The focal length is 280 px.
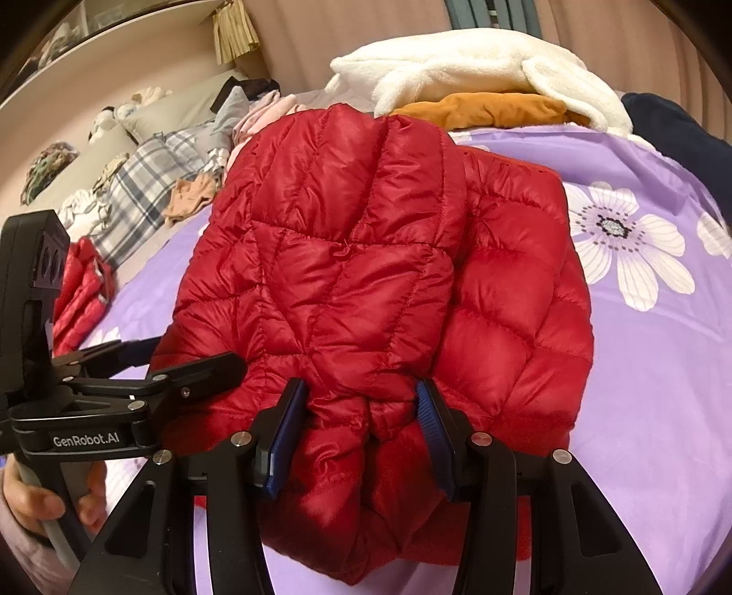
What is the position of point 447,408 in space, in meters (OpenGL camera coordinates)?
(0.028, -0.032, -0.088)

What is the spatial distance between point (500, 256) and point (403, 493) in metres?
0.104

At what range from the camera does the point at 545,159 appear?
0.299 metres

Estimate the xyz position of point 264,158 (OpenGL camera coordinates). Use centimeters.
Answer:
(-5.3, 8.2, -12.6)

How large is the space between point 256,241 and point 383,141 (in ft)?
0.238

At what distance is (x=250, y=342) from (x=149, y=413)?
0.196 feet

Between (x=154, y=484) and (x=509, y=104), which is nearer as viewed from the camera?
(x=154, y=484)

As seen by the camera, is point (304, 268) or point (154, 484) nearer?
point (154, 484)

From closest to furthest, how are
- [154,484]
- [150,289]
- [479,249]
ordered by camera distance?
[154,484] < [479,249] < [150,289]

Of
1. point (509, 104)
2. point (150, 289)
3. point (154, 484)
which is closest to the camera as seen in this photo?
point (154, 484)

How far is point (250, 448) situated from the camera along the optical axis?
66 mm

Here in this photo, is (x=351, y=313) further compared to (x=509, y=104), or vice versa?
(x=509, y=104)

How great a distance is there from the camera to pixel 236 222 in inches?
5.04

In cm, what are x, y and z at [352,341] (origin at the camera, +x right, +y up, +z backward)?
(-0.5, -1.1, -10.3)

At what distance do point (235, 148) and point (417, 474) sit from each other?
2.303ft

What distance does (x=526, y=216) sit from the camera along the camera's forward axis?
0.115 m

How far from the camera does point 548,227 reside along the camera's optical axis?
11.0 centimetres

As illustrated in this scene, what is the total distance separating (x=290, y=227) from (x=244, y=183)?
0.050 m

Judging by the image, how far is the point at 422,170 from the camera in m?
0.102

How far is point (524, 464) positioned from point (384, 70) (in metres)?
0.547

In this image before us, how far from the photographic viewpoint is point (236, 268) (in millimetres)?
125

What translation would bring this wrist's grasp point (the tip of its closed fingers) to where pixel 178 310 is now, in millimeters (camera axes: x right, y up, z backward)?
(-111, 38, -11)

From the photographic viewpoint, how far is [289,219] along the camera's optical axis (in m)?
0.112

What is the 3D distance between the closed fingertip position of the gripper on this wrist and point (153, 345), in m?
0.157

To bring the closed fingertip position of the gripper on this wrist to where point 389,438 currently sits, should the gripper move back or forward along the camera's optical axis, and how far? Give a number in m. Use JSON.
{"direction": "back", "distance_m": 0.028}

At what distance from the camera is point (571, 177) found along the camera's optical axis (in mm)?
292

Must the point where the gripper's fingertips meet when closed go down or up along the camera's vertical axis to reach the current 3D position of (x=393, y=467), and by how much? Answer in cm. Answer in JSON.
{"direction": "down", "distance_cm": 2.1}
